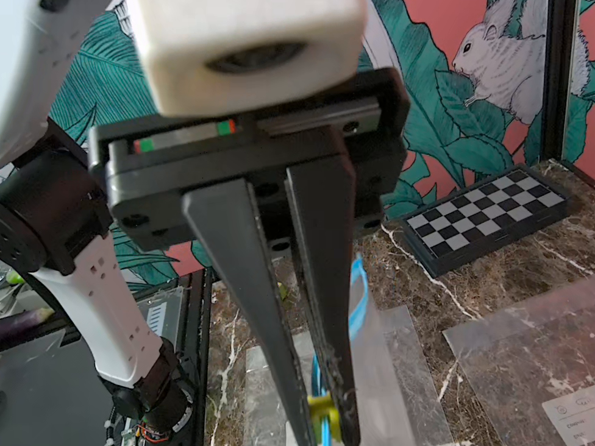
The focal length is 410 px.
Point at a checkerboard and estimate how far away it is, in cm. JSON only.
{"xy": [513, 204], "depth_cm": 67.2}
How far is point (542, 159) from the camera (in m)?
0.816
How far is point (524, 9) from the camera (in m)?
0.667
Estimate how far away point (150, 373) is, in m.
0.522
